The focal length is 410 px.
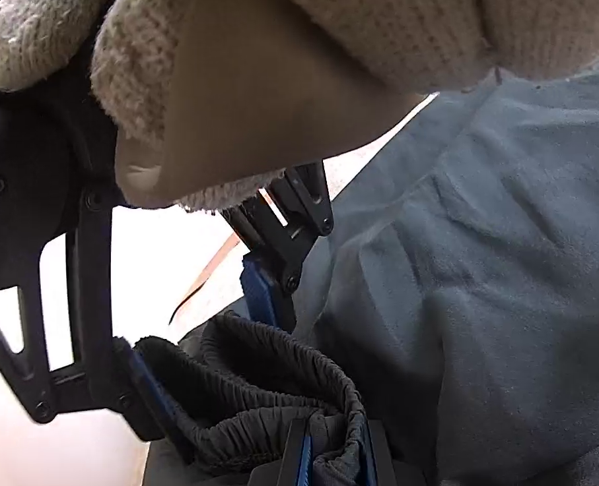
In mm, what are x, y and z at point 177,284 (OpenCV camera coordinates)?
(-181, 56, 579)

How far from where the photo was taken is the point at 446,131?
0.692 ft

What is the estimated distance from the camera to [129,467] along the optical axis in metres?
0.754

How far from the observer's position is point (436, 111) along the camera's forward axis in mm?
234

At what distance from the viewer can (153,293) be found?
580 mm

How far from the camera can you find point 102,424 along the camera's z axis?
68.6 cm

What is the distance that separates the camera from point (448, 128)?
212 millimetres

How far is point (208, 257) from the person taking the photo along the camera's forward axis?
0.567 metres

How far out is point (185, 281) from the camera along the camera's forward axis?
1.902 feet

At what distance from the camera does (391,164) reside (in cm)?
23.3
